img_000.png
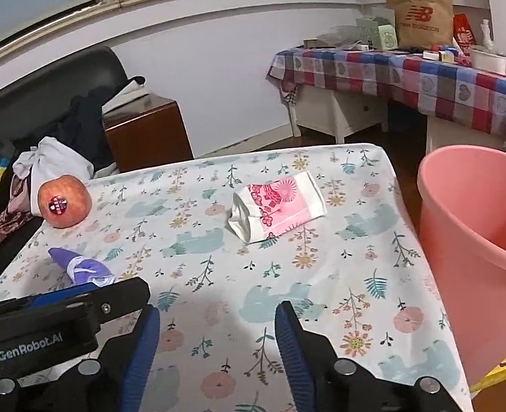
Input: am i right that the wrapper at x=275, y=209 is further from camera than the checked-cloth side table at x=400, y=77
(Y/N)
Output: N
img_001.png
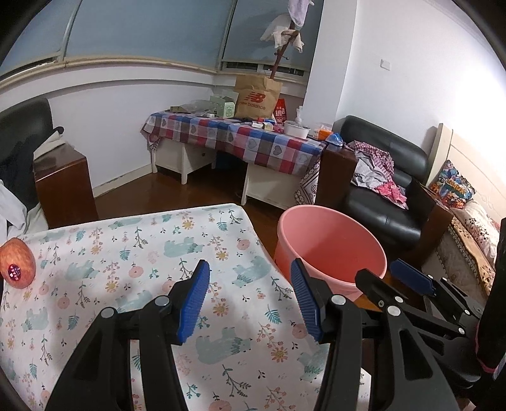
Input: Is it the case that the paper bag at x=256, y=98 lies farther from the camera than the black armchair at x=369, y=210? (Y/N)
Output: Y
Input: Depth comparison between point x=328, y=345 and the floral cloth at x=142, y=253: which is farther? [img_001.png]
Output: floral cloth at x=142, y=253
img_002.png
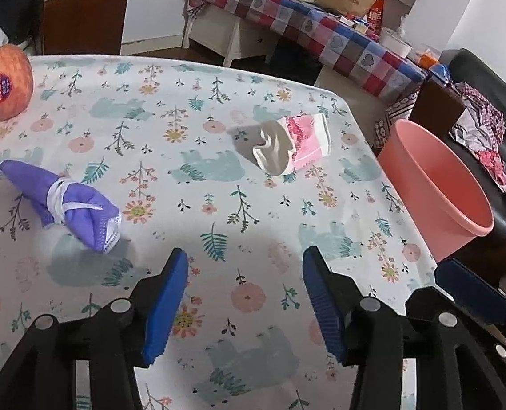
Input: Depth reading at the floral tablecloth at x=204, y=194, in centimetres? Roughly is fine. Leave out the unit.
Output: 21
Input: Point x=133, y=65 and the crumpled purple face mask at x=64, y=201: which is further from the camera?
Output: point x=133, y=65
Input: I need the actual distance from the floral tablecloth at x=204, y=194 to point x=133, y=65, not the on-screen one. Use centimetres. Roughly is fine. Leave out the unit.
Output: 19
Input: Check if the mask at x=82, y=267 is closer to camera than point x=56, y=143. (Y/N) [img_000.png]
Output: Y
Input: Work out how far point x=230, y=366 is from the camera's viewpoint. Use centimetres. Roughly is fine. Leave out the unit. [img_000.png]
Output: 18
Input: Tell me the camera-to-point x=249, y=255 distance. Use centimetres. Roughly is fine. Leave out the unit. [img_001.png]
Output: 31
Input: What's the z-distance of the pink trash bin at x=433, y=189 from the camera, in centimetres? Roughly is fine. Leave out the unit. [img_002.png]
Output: 26
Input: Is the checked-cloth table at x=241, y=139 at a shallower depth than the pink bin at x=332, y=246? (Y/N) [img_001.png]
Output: N
